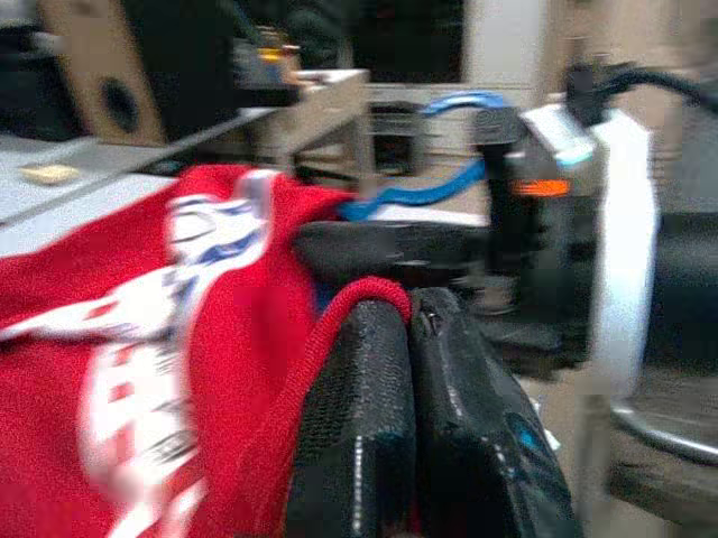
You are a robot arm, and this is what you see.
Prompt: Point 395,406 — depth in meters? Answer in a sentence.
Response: The camera is separated from point 395,406 by 0.060 meters.

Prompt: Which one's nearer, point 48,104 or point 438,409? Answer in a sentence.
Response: Comparing how far point 48,104 and point 438,409 are from the camera, the nearer is point 438,409.

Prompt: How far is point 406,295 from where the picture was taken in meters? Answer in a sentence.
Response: Point 406,295 appears at a camera distance of 0.091 meters.

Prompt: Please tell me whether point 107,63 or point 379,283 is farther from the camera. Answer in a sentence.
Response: Measured from the camera, the farther of point 107,63 and point 379,283 is point 107,63.

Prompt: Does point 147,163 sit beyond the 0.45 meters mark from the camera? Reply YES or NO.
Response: YES

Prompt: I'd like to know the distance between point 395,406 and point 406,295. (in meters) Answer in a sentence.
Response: The direct distance between point 395,406 and point 406,295 works out to 0.033 meters.

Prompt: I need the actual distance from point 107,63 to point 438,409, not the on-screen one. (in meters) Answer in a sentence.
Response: Going straight from point 107,63 to point 438,409 covers 0.989 meters.

